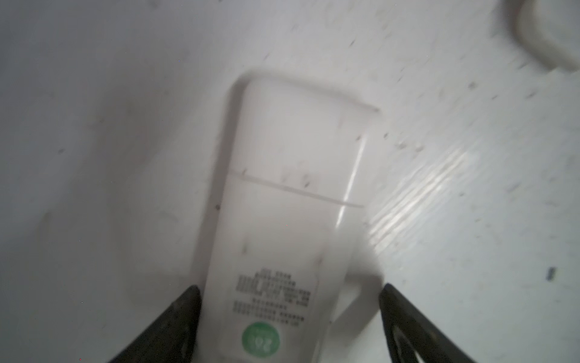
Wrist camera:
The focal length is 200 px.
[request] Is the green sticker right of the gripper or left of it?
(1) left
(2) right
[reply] 1
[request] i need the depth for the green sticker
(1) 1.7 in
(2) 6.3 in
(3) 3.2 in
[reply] 3
